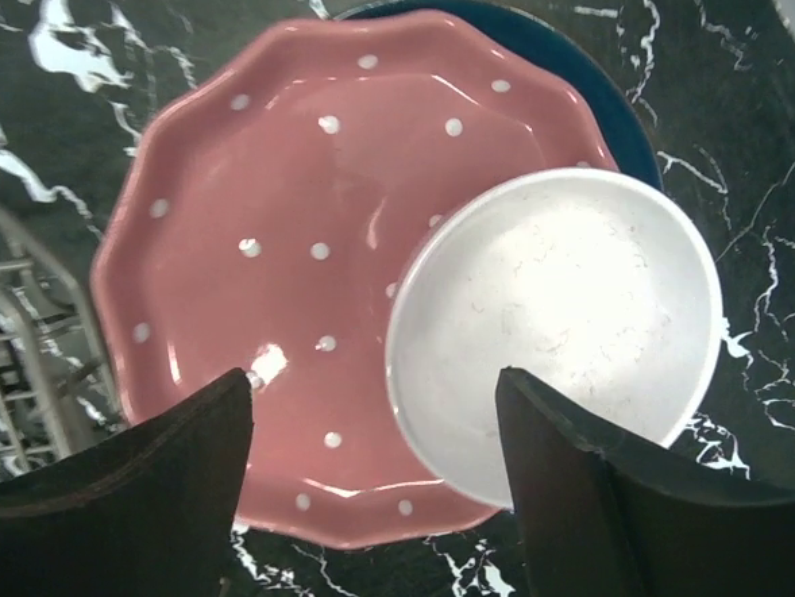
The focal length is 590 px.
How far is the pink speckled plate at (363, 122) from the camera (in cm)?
20.6
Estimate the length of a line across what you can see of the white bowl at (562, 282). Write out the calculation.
Physical size ~ 10.9 cm
Edges: (389, 390), (713, 265)
Apparent size = sqrt((713 - 389)**2 + (390 - 265)**2) = 347 px
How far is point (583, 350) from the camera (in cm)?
22.0
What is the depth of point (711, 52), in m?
0.235
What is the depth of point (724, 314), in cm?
26.8
